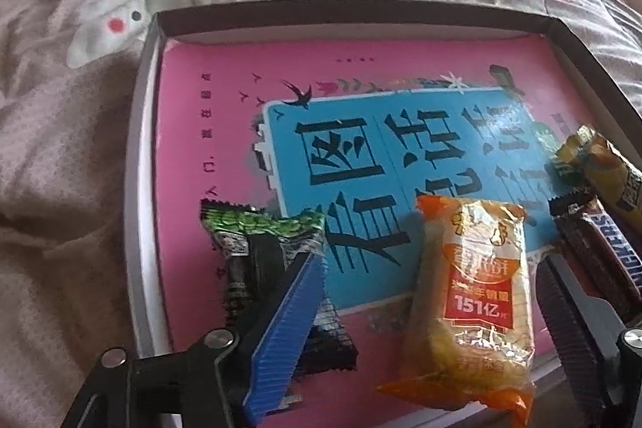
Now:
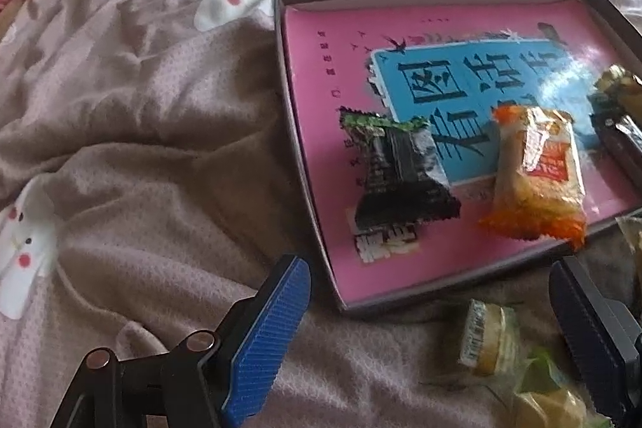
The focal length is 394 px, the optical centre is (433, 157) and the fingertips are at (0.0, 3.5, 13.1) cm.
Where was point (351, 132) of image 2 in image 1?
[212, 238]
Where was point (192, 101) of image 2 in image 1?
[30, 179]
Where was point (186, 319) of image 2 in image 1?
out of view
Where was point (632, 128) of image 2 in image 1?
[603, 218]
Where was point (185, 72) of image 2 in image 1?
[36, 131]
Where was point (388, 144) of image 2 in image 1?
[252, 267]
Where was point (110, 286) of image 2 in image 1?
out of view
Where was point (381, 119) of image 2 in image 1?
[256, 215]
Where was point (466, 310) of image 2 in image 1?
out of view
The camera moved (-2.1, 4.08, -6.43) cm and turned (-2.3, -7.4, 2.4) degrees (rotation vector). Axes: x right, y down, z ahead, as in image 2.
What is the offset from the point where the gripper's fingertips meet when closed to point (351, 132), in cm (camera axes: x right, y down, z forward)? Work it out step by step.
Same point in image 1: (212, 238)
Lens distortion: too large to triangulate
Estimated depth: about 20.3 cm
Right of the camera = (x - centre x) * depth / focal length = (351 - 433) * 20.3 / 394 = -4.2 cm
Down from the camera = (y - centre y) * depth / focal length = (132 - 157) * 20.3 / 394 = -1.3 cm
From the fingertips = (right, down, depth) - fingertips = (-4.2, -1.3, 20.3) - (0.0, 3.5, 13.1) = (-4.2, -4.8, 7.2) cm
If I closed now, would that point be between the fingertips? no
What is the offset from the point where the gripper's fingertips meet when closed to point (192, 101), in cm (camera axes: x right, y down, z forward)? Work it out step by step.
Same point in image 1: (30, 179)
Lens distortion: too large to triangulate
Estimated depth: about 18.1 cm
Right of the camera: about -12.9 cm
Down from the camera: about -3.0 cm
From the fingertips = (right, down, depth) - fingertips = (-12.9, -3.0, 18.1) - (0.0, 3.5, 13.1) = (-12.9, -6.5, 5.0) cm
If I closed now, would that point be between the fingertips? no
